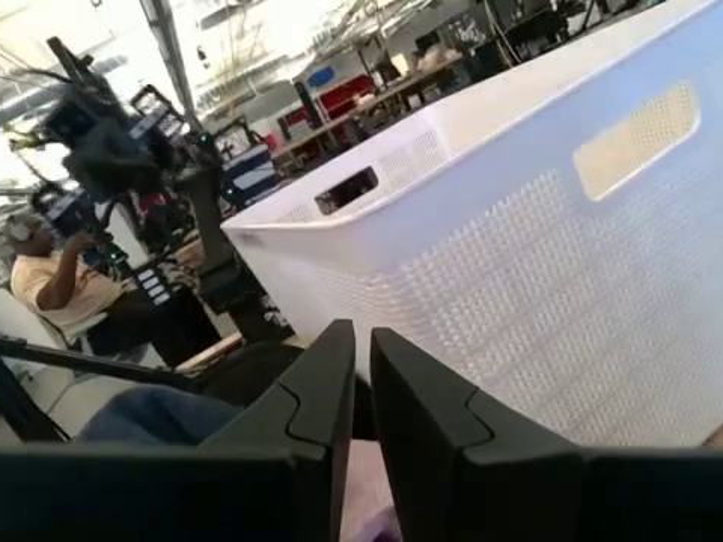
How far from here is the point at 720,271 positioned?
0.898 ft

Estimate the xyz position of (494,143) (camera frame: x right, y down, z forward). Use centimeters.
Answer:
(5.4, -5.2, 20.6)

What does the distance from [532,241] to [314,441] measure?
7.33 inches

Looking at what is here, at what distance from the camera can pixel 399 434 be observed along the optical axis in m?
0.090

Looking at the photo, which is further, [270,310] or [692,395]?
[270,310]

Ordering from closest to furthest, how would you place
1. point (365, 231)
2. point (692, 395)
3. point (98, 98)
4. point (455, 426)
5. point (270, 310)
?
point (455, 426), point (365, 231), point (692, 395), point (98, 98), point (270, 310)

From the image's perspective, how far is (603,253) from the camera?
24.1cm

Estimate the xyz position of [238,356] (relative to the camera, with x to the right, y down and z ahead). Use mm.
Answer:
(-193, 133, 750)

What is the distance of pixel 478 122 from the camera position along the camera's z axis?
1.778 ft

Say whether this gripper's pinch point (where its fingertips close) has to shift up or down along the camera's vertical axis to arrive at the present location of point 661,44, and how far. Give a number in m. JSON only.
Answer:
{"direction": "up", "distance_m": 0.121}

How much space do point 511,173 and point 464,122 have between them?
36.8 cm

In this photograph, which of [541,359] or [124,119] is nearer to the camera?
[541,359]

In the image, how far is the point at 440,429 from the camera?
0.222 ft

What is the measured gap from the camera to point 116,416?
0.251 m

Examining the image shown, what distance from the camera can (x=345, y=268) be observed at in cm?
22.8

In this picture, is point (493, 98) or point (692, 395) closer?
point (692, 395)

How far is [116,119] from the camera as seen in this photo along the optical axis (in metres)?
0.503

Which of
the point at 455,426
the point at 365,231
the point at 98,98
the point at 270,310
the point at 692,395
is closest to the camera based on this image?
the point at 455,426

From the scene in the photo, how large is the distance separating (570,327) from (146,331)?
266.0 cm

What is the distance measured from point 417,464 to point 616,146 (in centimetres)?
42.2

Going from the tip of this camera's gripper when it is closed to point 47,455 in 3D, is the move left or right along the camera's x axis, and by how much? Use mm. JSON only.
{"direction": "left", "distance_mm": 23}

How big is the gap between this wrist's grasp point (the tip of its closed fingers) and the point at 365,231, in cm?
9.5

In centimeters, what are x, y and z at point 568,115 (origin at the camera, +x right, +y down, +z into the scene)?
(8.8, -6.7, 21.8)

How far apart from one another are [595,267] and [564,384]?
59mm

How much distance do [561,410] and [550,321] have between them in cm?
4.7

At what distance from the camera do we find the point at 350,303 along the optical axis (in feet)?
0.854

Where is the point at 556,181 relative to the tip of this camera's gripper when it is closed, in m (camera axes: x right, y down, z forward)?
(0.085, -0.058, 0.113)
